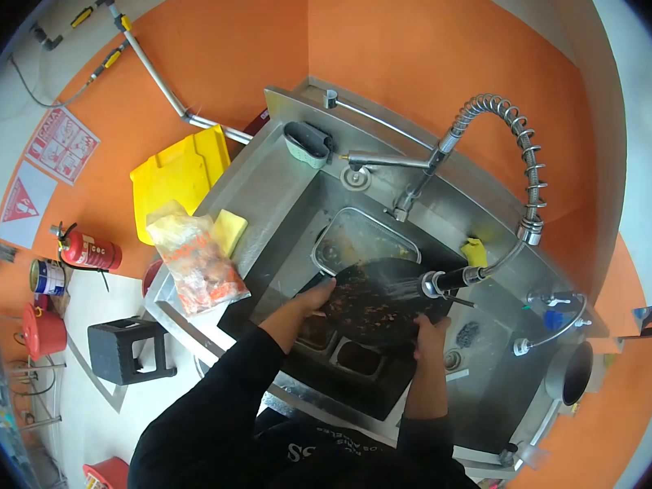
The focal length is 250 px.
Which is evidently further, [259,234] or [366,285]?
[366,285]

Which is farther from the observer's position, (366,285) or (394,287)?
(366,285)

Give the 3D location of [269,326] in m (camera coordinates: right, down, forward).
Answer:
(-0.110, 0.159, 0.463)

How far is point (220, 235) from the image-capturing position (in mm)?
594

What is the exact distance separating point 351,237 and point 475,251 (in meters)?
0.387

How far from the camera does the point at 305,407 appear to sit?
513 mm

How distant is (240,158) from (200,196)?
0.236 meters

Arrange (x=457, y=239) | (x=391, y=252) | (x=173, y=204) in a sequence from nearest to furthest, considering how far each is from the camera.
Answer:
(x=173, y=204) → (x=457, y=239) → (x=391, y=252)

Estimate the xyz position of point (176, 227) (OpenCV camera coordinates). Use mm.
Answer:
(-367, -42, 533)

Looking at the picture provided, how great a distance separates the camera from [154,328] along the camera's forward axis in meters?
1.065

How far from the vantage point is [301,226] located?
919 mm

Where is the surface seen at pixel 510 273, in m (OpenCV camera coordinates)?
(0.609, 0.095, 0.654)

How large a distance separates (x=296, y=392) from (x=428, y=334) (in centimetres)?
34.2

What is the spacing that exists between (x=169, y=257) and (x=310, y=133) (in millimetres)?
484

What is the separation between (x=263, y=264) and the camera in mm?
887

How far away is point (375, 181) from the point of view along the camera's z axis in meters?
0.668

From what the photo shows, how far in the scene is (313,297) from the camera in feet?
1.854

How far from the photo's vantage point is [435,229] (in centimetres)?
63.5

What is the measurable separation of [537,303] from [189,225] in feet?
3.421

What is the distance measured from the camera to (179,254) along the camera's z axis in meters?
0.529

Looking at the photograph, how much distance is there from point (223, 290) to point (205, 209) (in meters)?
0.228

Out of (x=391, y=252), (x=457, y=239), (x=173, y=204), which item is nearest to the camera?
(x=173, y=204)

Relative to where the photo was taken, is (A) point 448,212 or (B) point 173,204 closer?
(B) point 173,204
